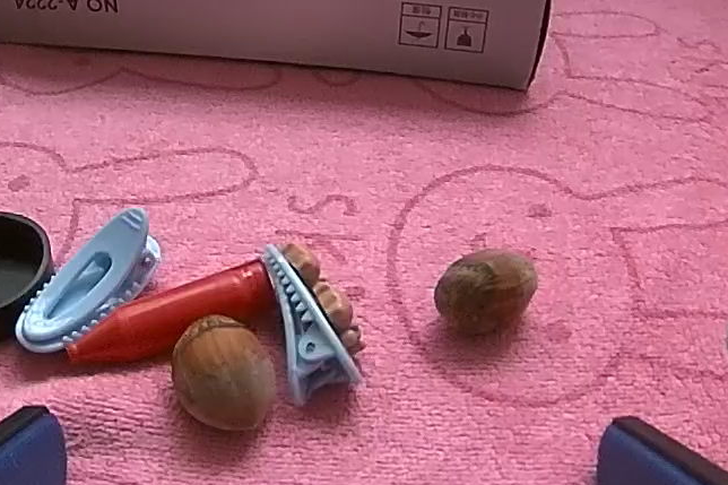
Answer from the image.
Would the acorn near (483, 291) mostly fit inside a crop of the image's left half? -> No
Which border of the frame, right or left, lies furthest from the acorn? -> Left
